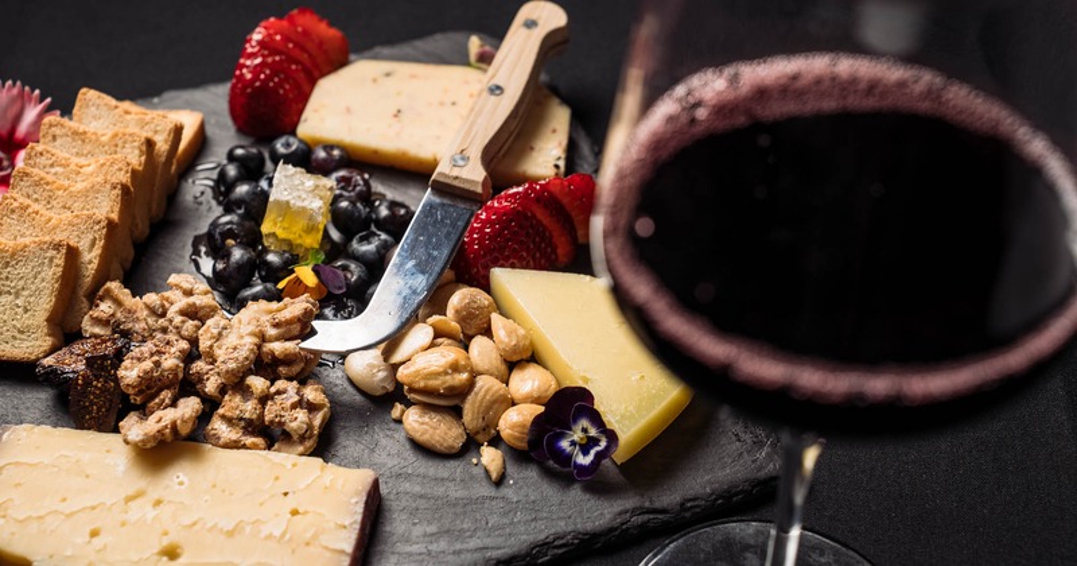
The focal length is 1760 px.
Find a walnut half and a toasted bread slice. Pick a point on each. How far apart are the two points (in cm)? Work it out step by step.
Walnut half: pixel (162, 423), depth ≈ 53.1 cm
Toasted bread slice: pixel (142, 123), depth ≈ 63.2 cm
Gap across the image ≈ 10.4 cm
Depth gap = 63.2 - 53.1 = 10.1 cm
Total distance = √(gap across the image² + depth gap²) = √(10.4² + 10.1²) = 14.5 cm
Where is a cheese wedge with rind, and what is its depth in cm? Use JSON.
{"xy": [426, 119], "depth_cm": 65.3}
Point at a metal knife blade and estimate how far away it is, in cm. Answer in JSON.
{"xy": [403, 276], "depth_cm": 57.5}
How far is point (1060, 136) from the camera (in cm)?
41.6
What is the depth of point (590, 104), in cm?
69.9
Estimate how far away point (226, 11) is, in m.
0.754
